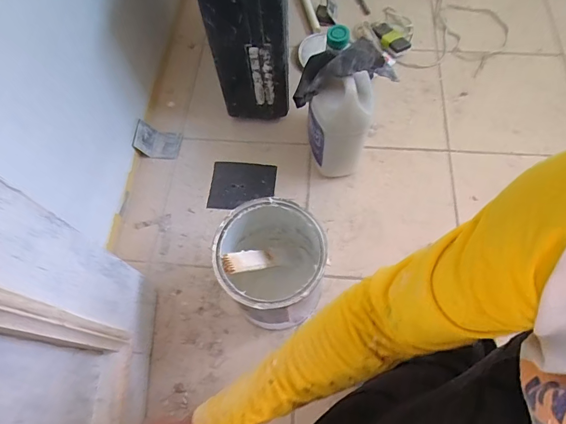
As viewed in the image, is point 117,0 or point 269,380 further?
point 117,0

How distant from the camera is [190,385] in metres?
0.659

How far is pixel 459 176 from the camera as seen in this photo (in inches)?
32.90

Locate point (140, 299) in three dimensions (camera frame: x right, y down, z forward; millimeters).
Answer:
(-249, 153, 651)

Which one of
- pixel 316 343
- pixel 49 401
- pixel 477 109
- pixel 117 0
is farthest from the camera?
pixel 477 109

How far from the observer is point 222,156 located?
878 mm

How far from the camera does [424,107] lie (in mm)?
921

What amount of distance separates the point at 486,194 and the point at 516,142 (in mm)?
170

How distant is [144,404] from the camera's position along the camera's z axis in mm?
629

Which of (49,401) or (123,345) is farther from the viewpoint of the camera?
(123,345)

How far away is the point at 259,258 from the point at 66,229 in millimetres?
275

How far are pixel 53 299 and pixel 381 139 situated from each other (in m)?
0.715

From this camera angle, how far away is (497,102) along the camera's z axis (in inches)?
36.41

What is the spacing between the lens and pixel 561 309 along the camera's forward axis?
0.198 meters

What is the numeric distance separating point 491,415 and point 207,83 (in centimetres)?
87.0

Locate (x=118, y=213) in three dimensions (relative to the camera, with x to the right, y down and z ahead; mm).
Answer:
(-347, 3, 786)

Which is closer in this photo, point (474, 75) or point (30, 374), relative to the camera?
point (30, 374)

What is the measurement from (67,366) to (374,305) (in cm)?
39.1

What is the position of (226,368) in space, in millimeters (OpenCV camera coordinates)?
(-103, 283, 676)

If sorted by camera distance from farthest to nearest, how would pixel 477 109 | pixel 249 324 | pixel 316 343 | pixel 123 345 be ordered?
pixel 477 109 → pixel 249 324 → pixel 123 345 → pixel 316 343

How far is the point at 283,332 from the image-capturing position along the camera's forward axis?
0.692m

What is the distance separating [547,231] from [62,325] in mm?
455

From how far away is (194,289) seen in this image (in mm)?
739
